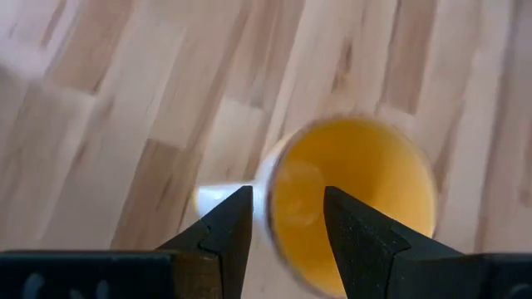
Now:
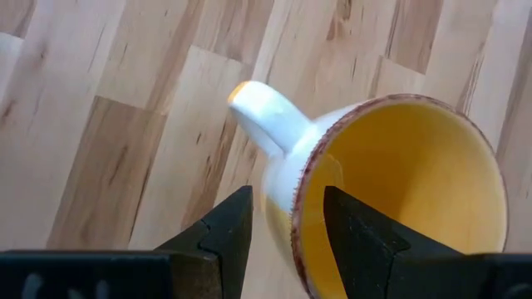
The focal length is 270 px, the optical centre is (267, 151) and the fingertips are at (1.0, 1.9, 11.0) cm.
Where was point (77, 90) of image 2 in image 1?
[134, 134]
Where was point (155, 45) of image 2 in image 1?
[195, 97]
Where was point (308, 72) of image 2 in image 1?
[317, 117]
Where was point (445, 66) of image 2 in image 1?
[433, 108]
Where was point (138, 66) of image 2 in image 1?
[181, 114]
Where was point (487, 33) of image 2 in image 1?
[467, 80]
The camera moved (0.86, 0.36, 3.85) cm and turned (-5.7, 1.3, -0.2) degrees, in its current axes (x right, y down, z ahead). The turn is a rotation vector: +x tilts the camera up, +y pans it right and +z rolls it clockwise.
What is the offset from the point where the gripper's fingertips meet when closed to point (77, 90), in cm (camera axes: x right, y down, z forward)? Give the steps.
In image 1: (134, 134)
Lens distortion: small
With the camera's turn undone = (134, 134) rotated by (5.7, -1.3, 0.2) degrees = (125, 106)
Parallax in x = 125 - 77 = 48 px
Pixels from centre = 125 - 267 = -142 px
Depth = (focal length * move right - pixels from centre * move ahead) / parallax = (270 * 0.86 - (-142) * 3.85) / 48 = (232.2 - (-546.7)) / 48 = 778.9 / 48 = 16.2 cm
Right of the camera ~ -11.6 cm
Down from the camera ~ -3.7 cm
Offset = (right, down, depth) - fingertips = (-11.6, -3.7, 16.2) - (1.0, 1.9, 11.0) = (-12.6, -5.6, 5.2) cm
Between the fingers? no
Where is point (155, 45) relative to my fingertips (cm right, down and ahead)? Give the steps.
In image 1: (195, 97)
Lens distortion: small
With the camera's turn undone = (195, 97) rotated by (5.7, -1.3, 0.2) degrees = (187, 68)
Parallax in x = 187 - 155 = 32 px
Pixels from centre = 187 - 267 = -80 px
Depth = (focal length * move right - pixels from centre * move ahead) / parallax = (270 * 0.86 - (-80) * 3.85) / 32 = (232.2 - (-308)) / 32 = 540.2 / 32 = 16.9 cm
Right of the camera = (x - centre x) * depth / focal length = (155 - 267) * 16.9 / 270 = -7.0 cm
Down from the camera = (y - centre y) * depth / focal length = (45 - 151) * 16.9 / 270 = -6.6 cm
Offset = (right, down, depth) - fingertips = (-7.0, -6.6, 16.9) - (1.0, 1.9, 11.0) = (-8.0, -8.5, 5.9) cm
Between the fingers? no
